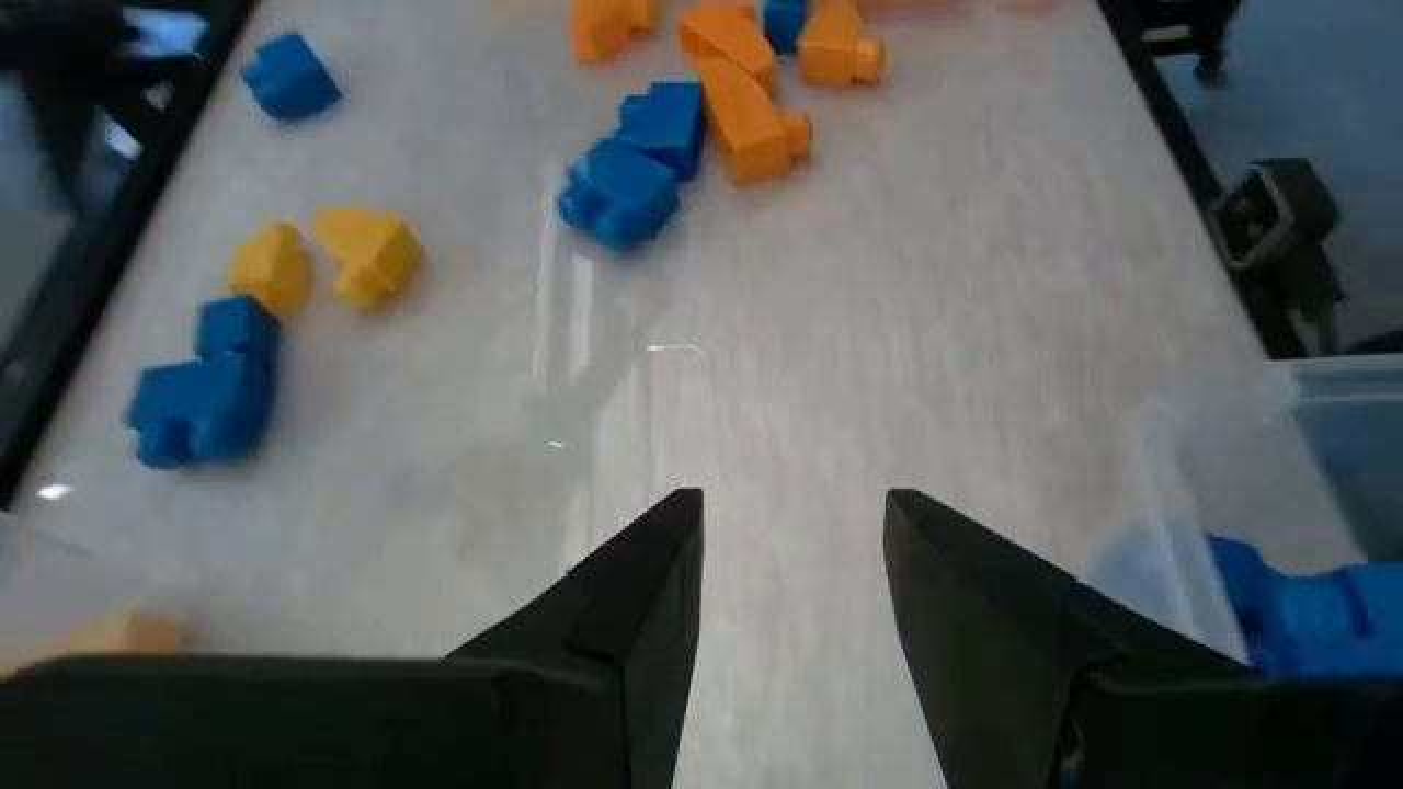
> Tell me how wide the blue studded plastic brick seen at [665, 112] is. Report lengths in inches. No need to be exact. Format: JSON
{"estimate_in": 2}
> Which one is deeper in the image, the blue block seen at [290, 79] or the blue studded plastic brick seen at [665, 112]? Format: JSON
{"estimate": "blue block"}
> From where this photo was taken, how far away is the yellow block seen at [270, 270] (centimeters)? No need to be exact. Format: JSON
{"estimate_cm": 44}
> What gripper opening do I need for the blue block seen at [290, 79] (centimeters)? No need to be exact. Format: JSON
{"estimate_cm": 6}
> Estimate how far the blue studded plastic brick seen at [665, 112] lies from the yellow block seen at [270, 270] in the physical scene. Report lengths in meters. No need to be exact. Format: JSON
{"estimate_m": 0.27}
